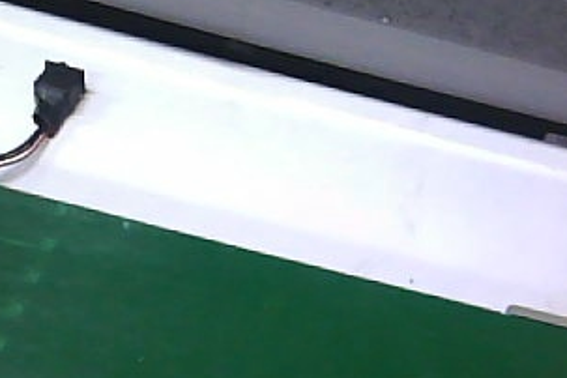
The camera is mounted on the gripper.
**Compute the depth of the small black connector at column 58, row 87 in camera coordinates. Give it in meters. No need to be exact.**
0.47

**Quick check: width of the small black connector at column 58, row 87 in meters? No need to be exact.**
0.02

